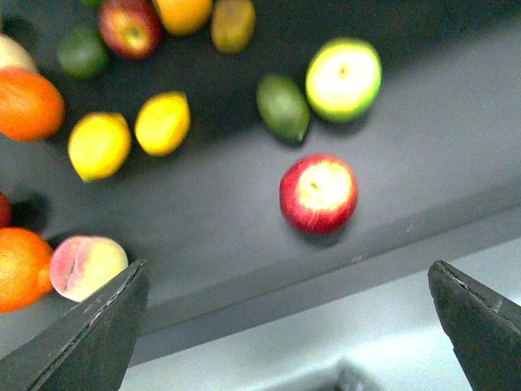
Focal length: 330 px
If the frame were rotated by one half-turn, where would the lemon sit relative to the glossy red apple, left or right?
Right.
Within the frame, could more equal-width items be lined up side by side to the right of the lemon than to its left?
Yes.
